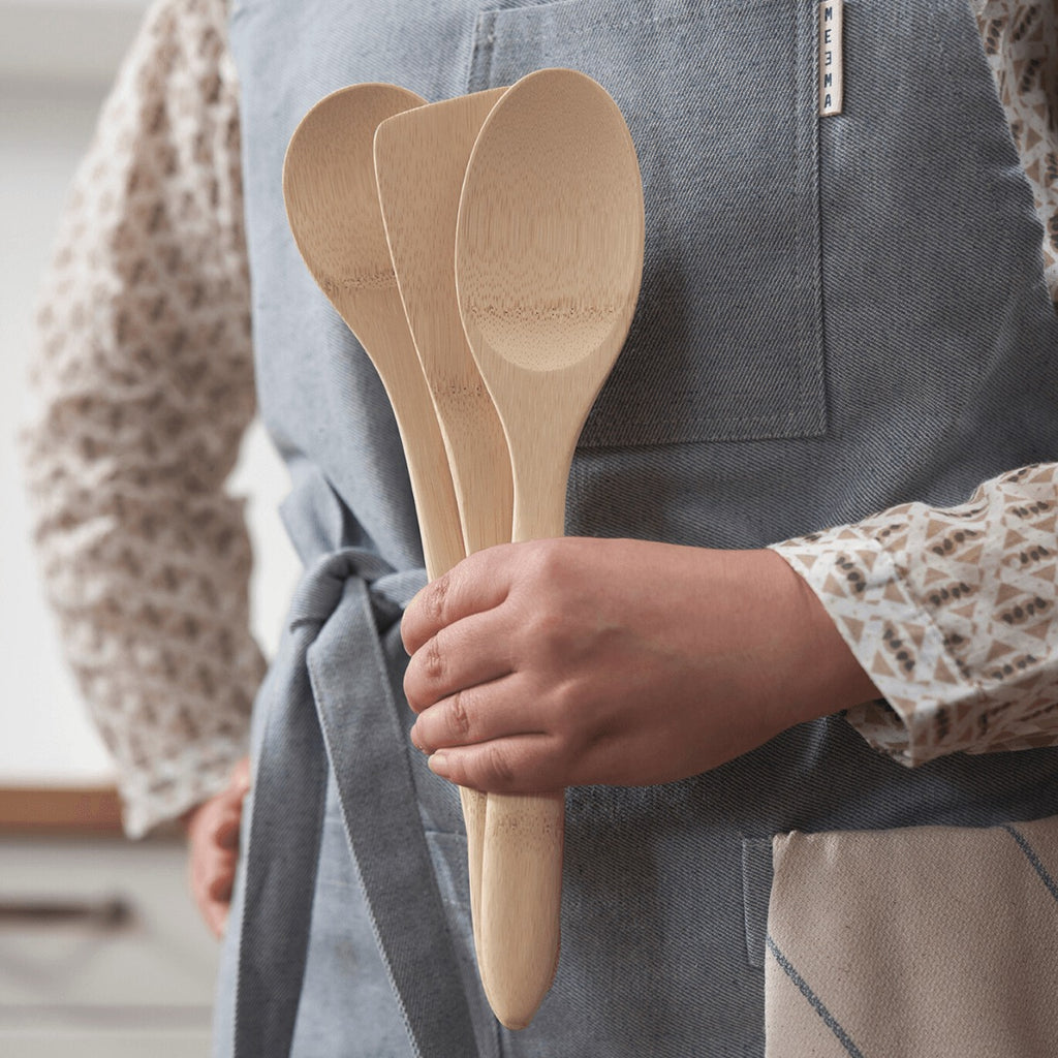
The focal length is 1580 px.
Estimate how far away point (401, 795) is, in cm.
59.8
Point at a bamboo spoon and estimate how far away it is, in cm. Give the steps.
Position in the image: (545, 403)
Opposite edges: (516, 1025), (560, 70)
Apparent span = √((560 − 516)² + (1025 − 70)²) = 956 px
Real span ≈ 30.0 cm
Distance from the camera = focal length × real span / apparent span = 1580 × 30.0 / 956 = 49.6 cm
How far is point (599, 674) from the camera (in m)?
0.478
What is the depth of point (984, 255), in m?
0.533
